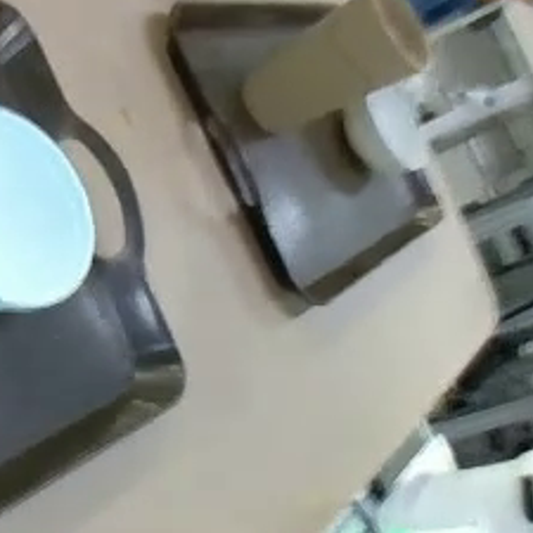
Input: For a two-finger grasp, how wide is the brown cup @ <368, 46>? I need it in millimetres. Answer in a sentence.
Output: Side to side, the width of the brown cup @ <368, 46> is about 75 mm.
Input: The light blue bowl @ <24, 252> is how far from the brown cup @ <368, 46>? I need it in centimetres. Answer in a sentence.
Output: Measured point to point, the brown cup @ <368, 46> and the light blue bowl @ <24, 252> are 37.7 cm apart.
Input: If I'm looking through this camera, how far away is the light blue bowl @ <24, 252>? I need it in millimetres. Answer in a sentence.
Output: The light blue bowl @ <24, 252> lies at roughly 444 mm from the camera.
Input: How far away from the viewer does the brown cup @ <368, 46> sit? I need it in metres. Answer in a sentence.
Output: The camera sees the brown cup @ <368, 46> at a depth of 0.665 m.
